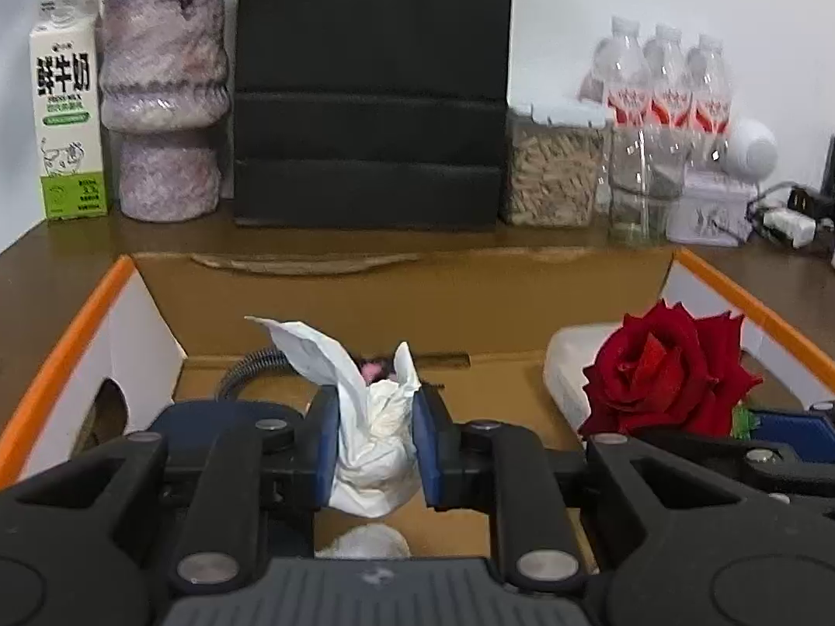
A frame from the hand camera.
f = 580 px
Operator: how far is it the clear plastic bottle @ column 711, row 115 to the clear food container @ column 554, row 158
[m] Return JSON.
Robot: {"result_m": 0.239}
